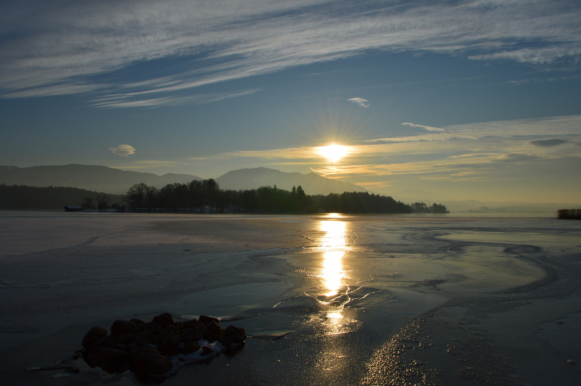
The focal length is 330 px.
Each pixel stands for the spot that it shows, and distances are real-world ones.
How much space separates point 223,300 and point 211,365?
263 cm

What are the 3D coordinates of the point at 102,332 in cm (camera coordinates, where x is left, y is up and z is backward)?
(261, -193, -456)

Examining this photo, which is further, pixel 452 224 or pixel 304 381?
pixel 452 224

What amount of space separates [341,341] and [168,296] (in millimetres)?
3848

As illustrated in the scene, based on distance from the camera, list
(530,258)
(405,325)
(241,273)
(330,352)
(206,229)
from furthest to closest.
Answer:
(206,229)
(530,258)
(241,273)
(405,325)
(330,352)

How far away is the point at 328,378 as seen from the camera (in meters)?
3.71

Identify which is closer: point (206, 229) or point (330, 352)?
point (330, 352)

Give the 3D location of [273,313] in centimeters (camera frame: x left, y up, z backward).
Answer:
(30, -216, -589)

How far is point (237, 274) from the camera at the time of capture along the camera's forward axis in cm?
902

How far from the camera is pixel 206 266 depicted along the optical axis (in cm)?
992

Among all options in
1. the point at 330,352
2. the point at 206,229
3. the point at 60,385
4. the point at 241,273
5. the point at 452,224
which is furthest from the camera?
the point at 452,224

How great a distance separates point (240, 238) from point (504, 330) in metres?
14.4

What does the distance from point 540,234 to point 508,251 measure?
36.4 ft

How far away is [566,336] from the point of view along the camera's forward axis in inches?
190

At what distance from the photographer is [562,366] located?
12.9ft

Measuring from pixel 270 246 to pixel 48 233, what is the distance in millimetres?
13313

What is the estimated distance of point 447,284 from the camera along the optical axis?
315 inches

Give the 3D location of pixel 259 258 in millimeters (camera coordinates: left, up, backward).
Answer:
(1079, -2315, -11547)

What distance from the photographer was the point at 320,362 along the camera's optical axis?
4.08 m

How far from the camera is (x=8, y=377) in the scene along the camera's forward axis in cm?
367

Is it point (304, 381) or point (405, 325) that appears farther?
point (405, 325)

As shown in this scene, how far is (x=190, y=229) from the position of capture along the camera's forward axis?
80.2 feet

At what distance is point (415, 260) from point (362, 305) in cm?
591
